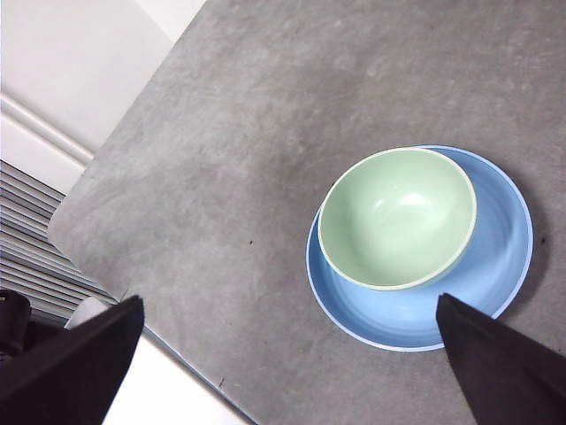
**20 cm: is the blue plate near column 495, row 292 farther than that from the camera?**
yes

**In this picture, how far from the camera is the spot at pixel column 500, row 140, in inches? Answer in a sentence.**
The distance from the camera to the spot at pixel column 500, row 140 is 15.2 in.

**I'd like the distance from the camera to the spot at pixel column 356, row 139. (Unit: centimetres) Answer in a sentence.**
In this image, the depth of the spot at pixel column 356, row 139 is roughly 47.6 cm.

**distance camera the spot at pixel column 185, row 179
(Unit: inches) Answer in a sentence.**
Measured from the camera, the spot at pixel column 185, row 179 is 24.0 in away.

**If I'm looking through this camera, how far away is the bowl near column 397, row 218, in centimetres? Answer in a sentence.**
The z-distance from the camera to the bowl near column 397, row 218 is 39.7 cm.

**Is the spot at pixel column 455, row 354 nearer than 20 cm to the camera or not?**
yes

